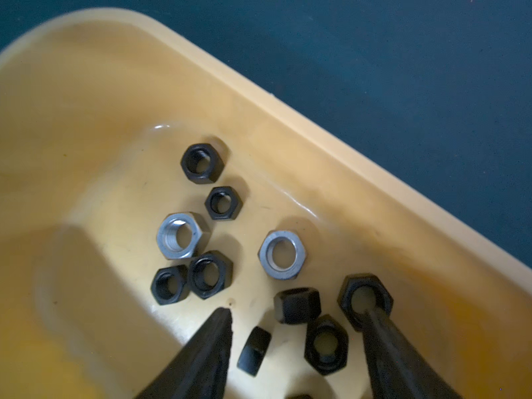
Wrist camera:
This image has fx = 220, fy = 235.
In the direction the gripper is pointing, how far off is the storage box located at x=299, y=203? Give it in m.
Approx. 0.055 m.
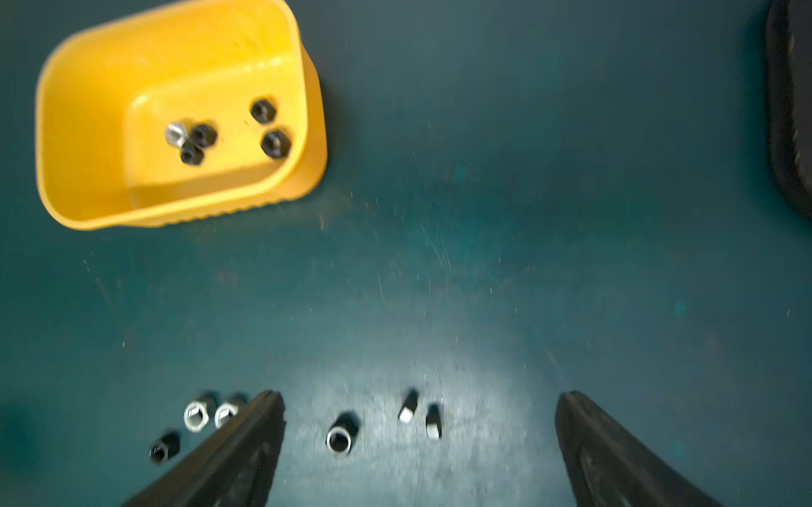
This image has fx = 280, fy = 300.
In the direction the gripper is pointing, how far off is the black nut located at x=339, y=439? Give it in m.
Approx. 0.092 m.
